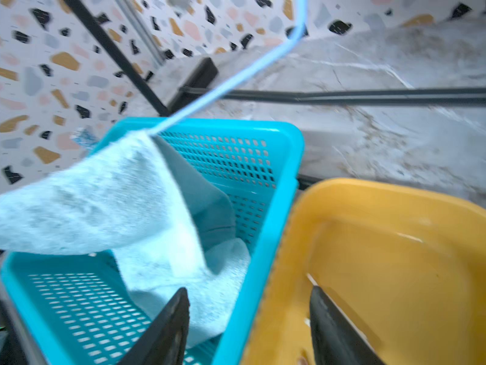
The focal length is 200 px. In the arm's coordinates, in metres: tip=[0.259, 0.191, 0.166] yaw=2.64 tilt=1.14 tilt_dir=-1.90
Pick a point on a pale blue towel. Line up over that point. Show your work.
Pale blue towel: at (133, 203)
Going straight down, the gripper lands at: (301, 324)
Gap right in the picture ≈ -0.110 m
Gap up in the picture ≈ 0.074 m
Picture right, in the arm's axes = (cos(yaw), sin(yaw)) = (cos(2.64), sin(2.64)) = (-0.877, 0.481)
Picture up, in the arm's axes = (-sin(yaw), cos(yaw)) = (-0.481, -0.877)
Move = gap right × picture right + gap up × picture up = -0.110 × (-0.877, 0.481) + 0.074 × (-0.481, -0.877) = (0.061, -0.118) m
Goal = tip + move = (0.259, 0.191) + (0.061, -0.118) = (0.320, 0.073) m
Distance to move = √(0.061² + (-0.118)²) = 0.133 m
Lined up before moving (within 0.02 m)? 0.133 ≥ 0.02, so no
